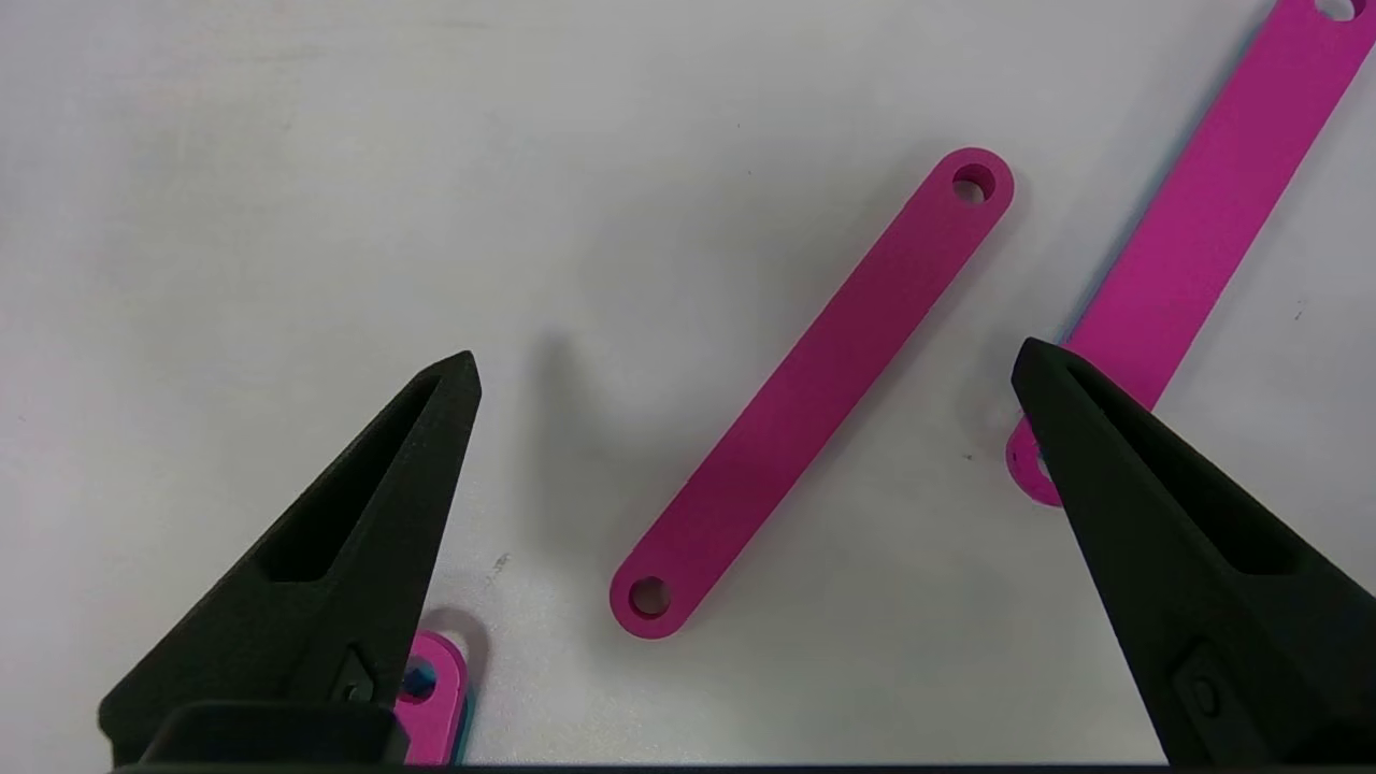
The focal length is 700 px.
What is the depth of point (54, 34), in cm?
18.7
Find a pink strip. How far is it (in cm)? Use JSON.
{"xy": [700, 533], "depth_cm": 14.5}
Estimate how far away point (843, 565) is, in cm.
14.8
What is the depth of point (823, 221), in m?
0.159
